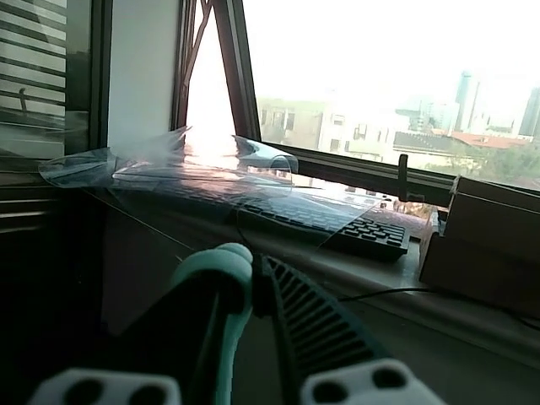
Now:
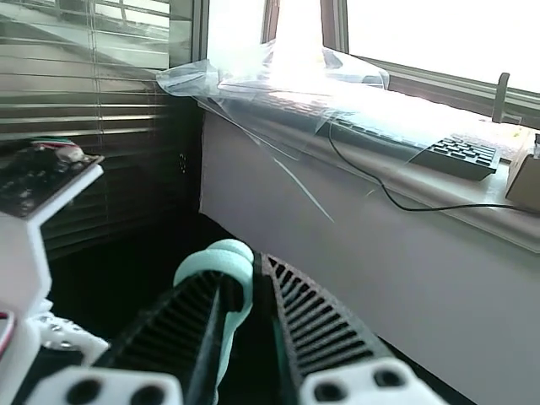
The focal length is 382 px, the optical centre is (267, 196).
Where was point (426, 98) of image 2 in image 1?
[336, 180]
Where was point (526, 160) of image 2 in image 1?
[432, 238]
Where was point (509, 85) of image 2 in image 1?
[409, 166]
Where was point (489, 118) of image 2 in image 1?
[396, 197]
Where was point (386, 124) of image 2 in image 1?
[295, 208]
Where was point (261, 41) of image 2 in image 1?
[170, 129]
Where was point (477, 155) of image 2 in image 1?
[387, 236]
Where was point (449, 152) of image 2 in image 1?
[360, 234]
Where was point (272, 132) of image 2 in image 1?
[176, 222]
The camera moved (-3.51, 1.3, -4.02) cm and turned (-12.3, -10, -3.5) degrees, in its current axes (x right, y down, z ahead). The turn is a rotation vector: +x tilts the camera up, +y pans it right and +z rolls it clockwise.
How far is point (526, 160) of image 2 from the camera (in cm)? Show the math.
In image 1: (432, 238)
Lens distortion: small
Corrected for the turn = (432, 238) rotated by (12.3, 10, 3.5) degrees = (517, 169)
Parallax in x = 517 - 526 = -9 px, too small to triangulate
Depth ≈ 38.3 cm
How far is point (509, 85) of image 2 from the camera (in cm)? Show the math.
In image 1: (409, 166)
Lens distortion: small
Corrected for the turn = (409, 166) rotated by (12.3, 10, 3.5) degrees = (504, 86)
Parallax in x = 504 - 509 = -5 px, too small to triangulate
Depth ≈ 71.6 cm
